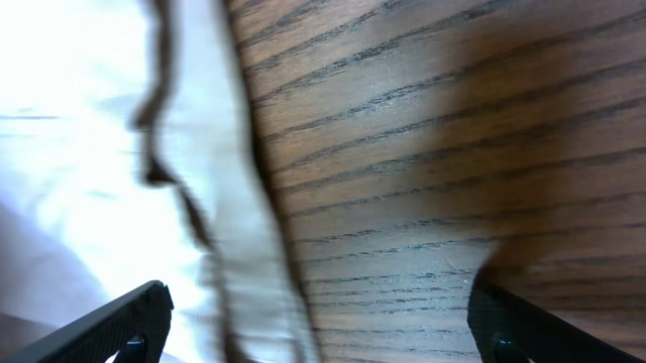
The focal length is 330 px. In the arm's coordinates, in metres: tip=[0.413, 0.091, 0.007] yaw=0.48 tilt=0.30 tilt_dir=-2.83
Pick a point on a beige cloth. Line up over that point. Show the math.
Beige cloth: at (88, 222)
Going straight down, the gripper lands at: (334, 266)
Offset right in the image ≈ -0.120 m
Offset up in the image ≈ -0.007 m (as if seen from straight overhead; perspective puts the point's pixel above the landing spot)
Image right, in the arm's axes = (cos(yaw), sin(yaw)) = (cos(0.48), sin(0.48)) = (0.887, 0.462)
Image up, in the arm's axes = (-sin(yaw), cos(yaw)) = (-0.462, 0.887)
Move = offset right × image right + offset up × image up = -0.120 × (0.887, 0.462) + (-0.007) × (-0.462, 0.887) = (-0.103, -0.062) m
New position = tip + move = (0.413, 0.091) + (-0.103, -0.062) = (0.310, 0.029) m
Distance to move = √((-0.103)² + (-0.062)²) = 0.120 m
Already lined up (within 0.02 m)? 0.120 ≥ 0.02, so no
